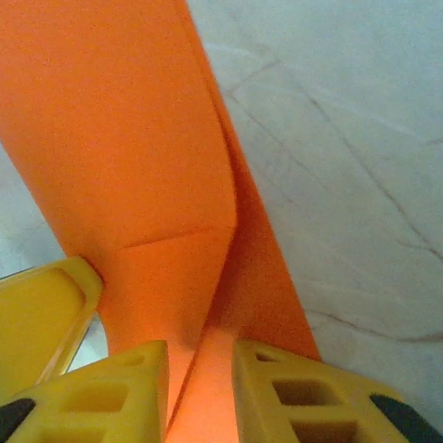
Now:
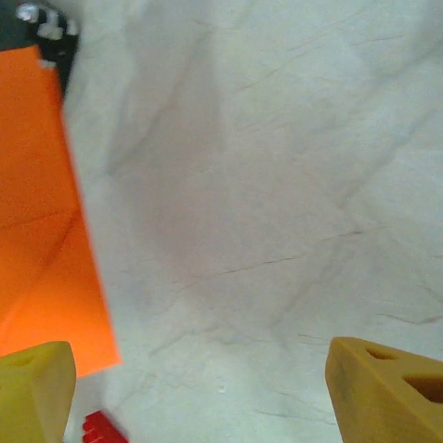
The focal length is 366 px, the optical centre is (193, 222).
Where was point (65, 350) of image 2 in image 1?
on the gripper
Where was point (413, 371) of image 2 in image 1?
on the gripper
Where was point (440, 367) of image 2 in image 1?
on the gripper
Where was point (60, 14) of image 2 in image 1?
out of view
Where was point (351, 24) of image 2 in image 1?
out of view
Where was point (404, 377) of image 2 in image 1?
on the gripper
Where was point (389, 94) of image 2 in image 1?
out of view
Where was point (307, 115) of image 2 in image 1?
out of view
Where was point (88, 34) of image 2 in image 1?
out of view
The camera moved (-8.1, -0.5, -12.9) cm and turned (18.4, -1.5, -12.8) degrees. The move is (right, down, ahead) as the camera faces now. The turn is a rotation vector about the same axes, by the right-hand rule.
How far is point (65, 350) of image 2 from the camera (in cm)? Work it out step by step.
In image 1: it moves with the camera, so can't triangulate
Depth by eye ≈ 8.9 cm
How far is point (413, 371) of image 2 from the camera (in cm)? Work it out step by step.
In image 1: it moves with the camera, so can't triangulate
Depth by eye ≈ 7.1 cm
